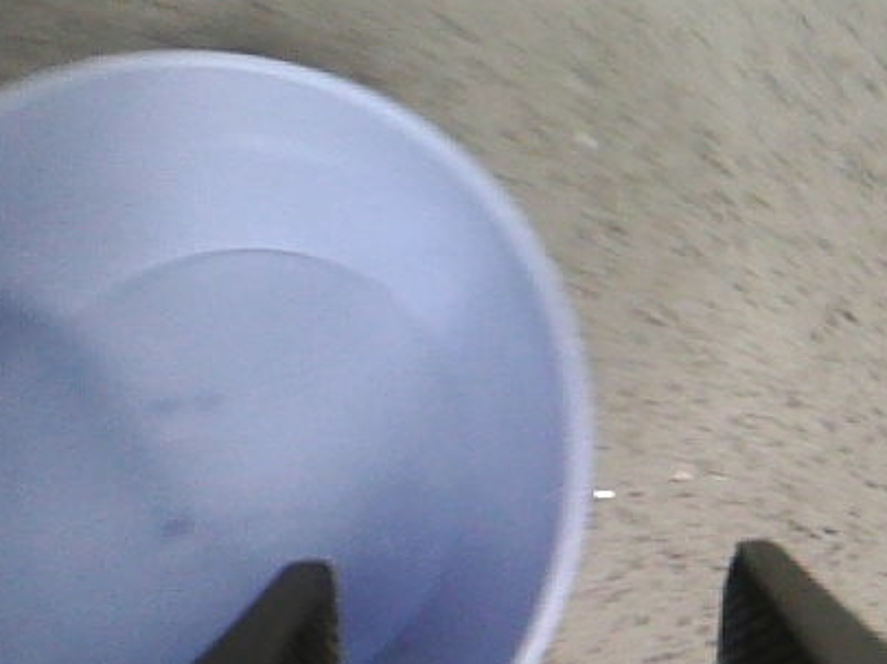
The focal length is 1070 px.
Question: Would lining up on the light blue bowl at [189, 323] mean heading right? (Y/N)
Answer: N.

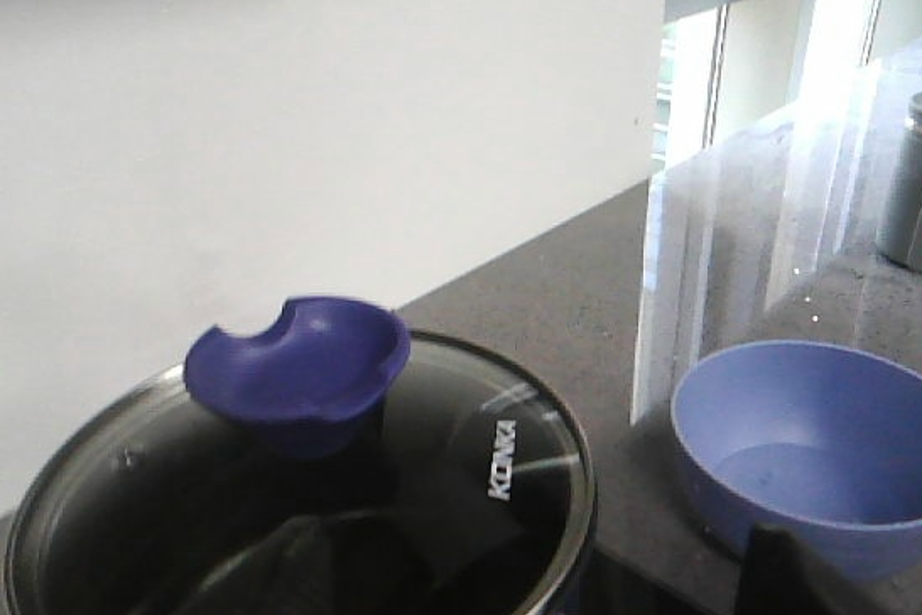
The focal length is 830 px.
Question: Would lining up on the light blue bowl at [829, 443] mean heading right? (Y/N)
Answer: Y.

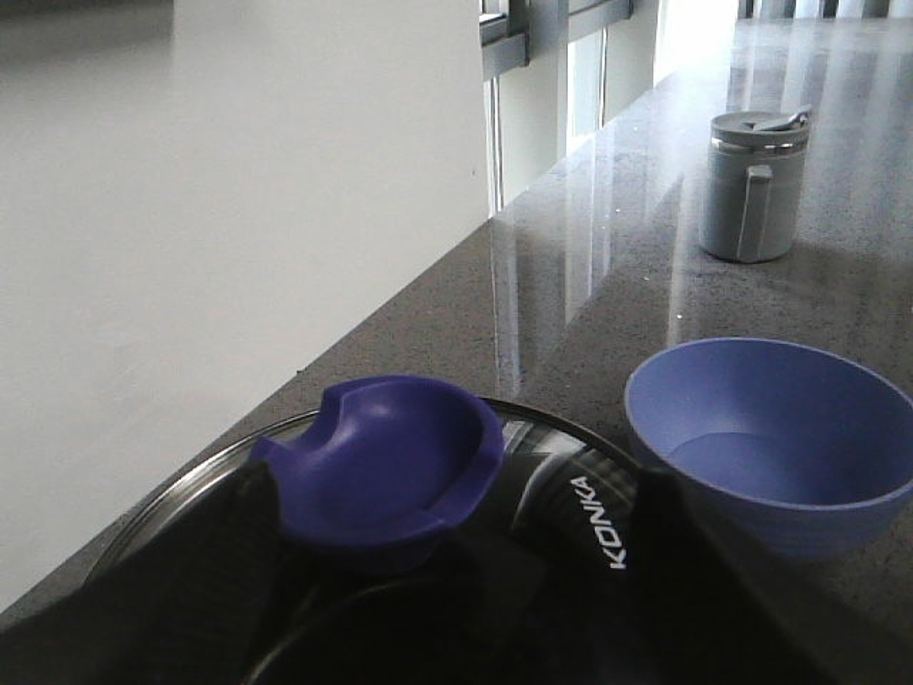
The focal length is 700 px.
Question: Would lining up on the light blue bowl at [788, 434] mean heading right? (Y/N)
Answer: Y.

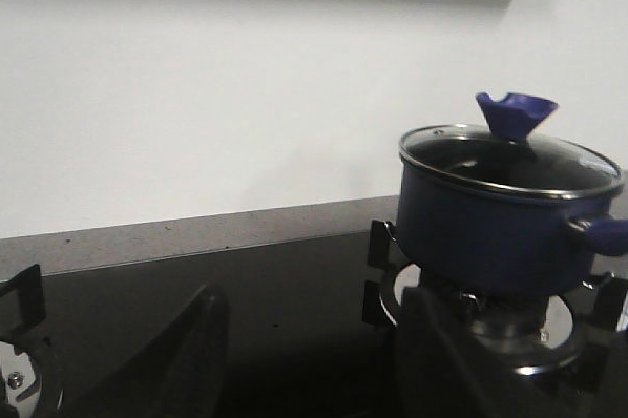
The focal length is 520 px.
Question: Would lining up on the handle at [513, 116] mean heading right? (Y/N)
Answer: Y.

